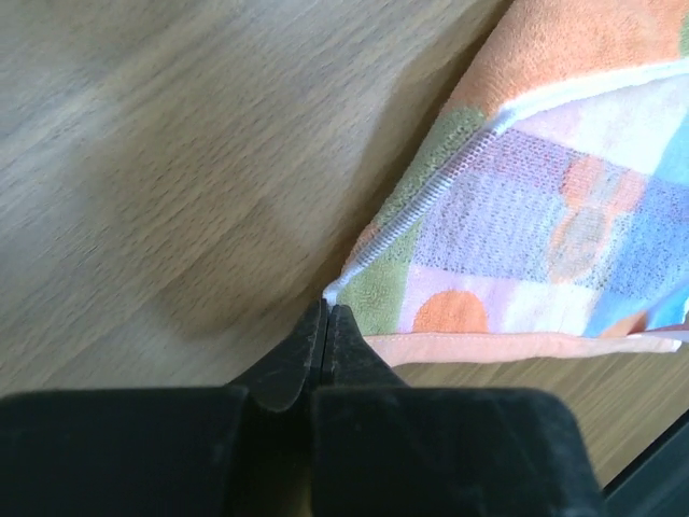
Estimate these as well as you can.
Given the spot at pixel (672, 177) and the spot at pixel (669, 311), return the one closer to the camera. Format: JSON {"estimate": "spot at pixel (672, 177)"}
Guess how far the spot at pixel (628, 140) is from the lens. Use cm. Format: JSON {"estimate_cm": 18.3}
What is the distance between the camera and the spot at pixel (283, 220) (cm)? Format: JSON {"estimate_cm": 14.4}
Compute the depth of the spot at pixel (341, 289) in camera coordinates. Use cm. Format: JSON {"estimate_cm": 15.6}
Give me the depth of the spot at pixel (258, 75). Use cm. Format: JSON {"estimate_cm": 12.5}
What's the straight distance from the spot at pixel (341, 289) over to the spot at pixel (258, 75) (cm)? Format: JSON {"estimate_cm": 7.6}
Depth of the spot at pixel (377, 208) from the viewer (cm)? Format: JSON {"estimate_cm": 15.5}
